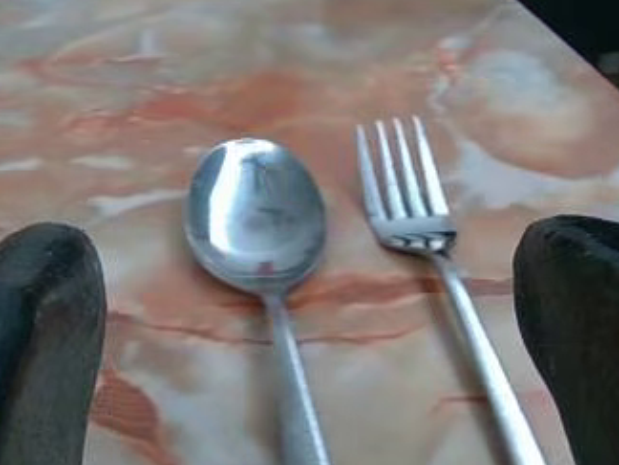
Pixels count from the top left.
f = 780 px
The depth at point (142, 358) is 177mm.
Out of point (293, 14) and point (228, 307), closest to the camera is point (228, 307).
Between the spoon at pixel (264, 249) and point (365, 377), the one that comes first in depth is point (365, 377).
Point (260, 228) appears at a camera distance of 211mm.
Relative to the camera, point (75, 259) sits at a depth of 88mm.
